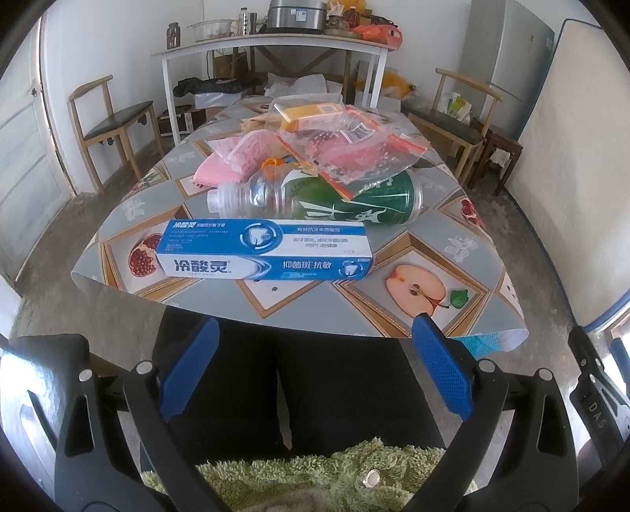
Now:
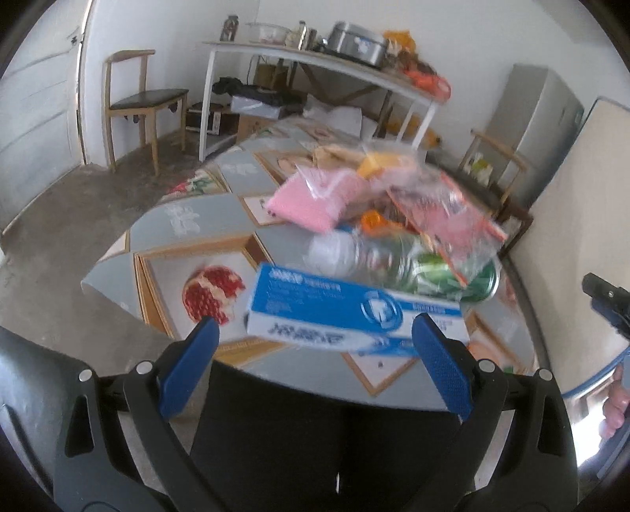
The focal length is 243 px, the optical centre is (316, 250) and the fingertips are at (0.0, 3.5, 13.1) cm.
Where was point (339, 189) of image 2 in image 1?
[243, 148]
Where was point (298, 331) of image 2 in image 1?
[191, 264]
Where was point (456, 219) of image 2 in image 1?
[359, 144]
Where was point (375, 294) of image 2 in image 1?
[257, 224]
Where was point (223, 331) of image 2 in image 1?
[151, 277]
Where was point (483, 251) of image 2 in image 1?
[392, 168]
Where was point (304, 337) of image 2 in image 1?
[199, 268]
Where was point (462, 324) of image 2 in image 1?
[362, 241]
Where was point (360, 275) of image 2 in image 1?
[250, 212]
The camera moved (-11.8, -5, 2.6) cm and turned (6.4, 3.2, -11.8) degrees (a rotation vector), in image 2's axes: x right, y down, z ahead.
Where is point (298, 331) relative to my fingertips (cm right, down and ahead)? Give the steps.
Same point in image 1: (191, 264)
Lens distortion: too large to triangulate
Estimated depth ~ 17.5 cm
Right of the camera ~ -1.3 cm
Down from the camera ~ 6.1 cm
From the fingertips = (right, down, depth) - fingertips = (-1.3, 6.1, 17.5) - (0.0, 3.5, 13.1) = (-1.3, 2.6, 4.4) cm
Between the fingers? no
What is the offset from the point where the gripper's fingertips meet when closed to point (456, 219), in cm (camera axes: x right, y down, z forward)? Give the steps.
Same point in image 1: (359, 144)
Lens distortion: too large to triangulate
Estimated depth ~ 27.2 cm
Right of the camera ~ 18.1 cm
Down from the camera ~ -3.9 cm
From the fingertips = (right, down, depth) - fingertips = (18.1, -3.9, 27.2) - (0.0, 3.5, 13.1) = (18.1, -7.4, 14.1) cm
Between the fingers? no
